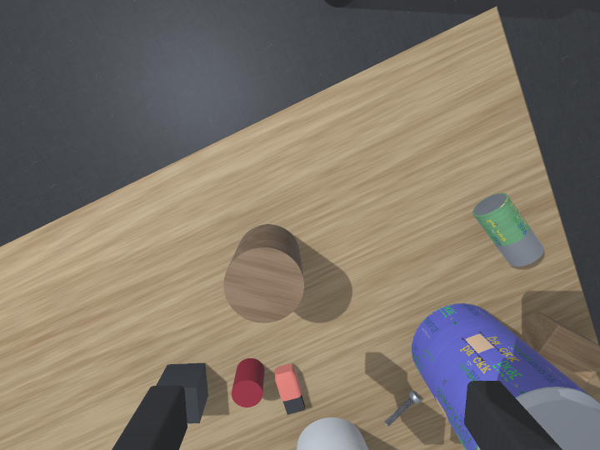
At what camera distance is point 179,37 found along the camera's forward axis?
2.812ft

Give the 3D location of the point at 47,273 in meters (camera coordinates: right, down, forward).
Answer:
(-0.190, 0.037, 0.269)

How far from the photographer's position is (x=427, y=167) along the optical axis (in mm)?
263

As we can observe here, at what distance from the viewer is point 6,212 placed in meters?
0.928

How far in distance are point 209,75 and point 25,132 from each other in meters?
0.482

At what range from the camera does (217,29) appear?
857mm

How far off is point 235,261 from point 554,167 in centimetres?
106.2

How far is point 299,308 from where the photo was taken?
0.283m

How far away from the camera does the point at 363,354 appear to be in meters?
0.294

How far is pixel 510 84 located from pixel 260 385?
28.3 centimetres

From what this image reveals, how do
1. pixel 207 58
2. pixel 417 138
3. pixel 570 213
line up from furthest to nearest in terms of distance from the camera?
1. pixel 570 213
2. pixel 207 58
3. pixel 417 138

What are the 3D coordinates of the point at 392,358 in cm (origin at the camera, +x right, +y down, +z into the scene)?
(7.7, 11.1, 29.6)

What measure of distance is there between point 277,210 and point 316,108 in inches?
3.05

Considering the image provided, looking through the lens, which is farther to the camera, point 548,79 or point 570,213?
point 570,213

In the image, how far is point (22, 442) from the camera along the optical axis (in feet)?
0.980

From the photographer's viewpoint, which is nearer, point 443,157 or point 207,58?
point 443,157

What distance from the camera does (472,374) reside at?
0.701ft
